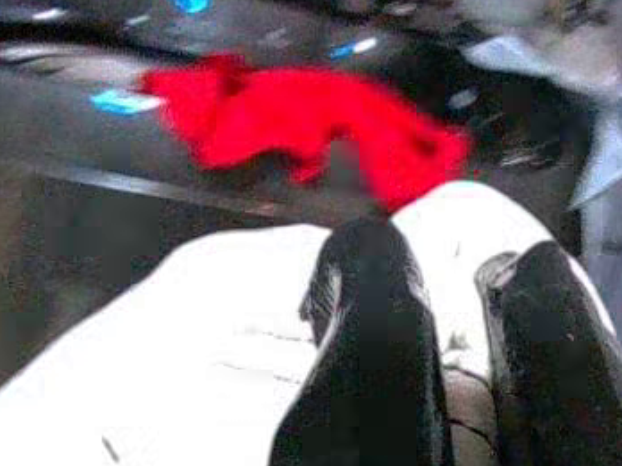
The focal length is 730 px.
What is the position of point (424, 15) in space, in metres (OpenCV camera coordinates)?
(0.121, -0.232, 0.755)

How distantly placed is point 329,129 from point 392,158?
0.132ft

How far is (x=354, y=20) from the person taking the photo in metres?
0.757

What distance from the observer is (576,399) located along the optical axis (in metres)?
0.061

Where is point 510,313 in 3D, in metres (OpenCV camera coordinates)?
(0.021, 0.008, 0.074)

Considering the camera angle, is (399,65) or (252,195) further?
(399,65)

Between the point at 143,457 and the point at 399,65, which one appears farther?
the point at 399,65

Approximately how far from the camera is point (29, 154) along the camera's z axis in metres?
0.406

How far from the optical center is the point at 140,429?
0.101 m

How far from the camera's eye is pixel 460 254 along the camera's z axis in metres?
0.099

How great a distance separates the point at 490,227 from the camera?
0.102 m

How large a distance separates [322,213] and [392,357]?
0.363 metres

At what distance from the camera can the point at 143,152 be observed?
40.9 centimetres

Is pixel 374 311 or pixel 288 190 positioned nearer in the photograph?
pixel 374 311

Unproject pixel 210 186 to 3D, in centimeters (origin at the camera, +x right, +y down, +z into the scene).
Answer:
(-5.6, -2.7, 41.8)

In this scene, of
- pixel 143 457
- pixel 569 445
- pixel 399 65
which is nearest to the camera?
pixel 569 445

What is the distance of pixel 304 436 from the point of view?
64mm

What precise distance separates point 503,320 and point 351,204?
0.355m

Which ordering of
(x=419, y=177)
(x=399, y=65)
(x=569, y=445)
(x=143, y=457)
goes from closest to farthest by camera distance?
(x=569, y=445), (x=143, y=457), (x=419, y=177), (x=399, y=65)

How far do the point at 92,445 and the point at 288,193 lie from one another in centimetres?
32.5

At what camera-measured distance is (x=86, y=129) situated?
403 mm

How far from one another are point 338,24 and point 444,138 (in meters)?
0.373

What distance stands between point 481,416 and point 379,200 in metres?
0.354
